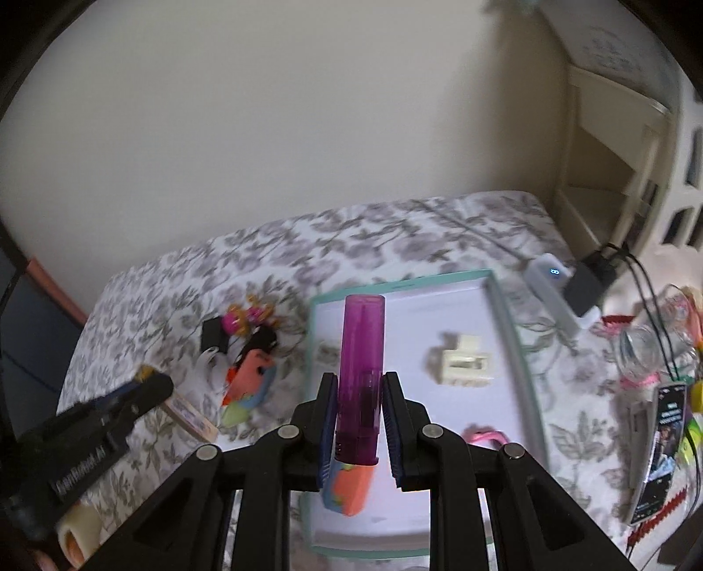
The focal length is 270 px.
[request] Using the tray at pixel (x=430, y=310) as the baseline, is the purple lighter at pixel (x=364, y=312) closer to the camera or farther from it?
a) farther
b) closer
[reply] b)
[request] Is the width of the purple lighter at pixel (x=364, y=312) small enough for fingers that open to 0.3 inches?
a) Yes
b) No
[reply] b)
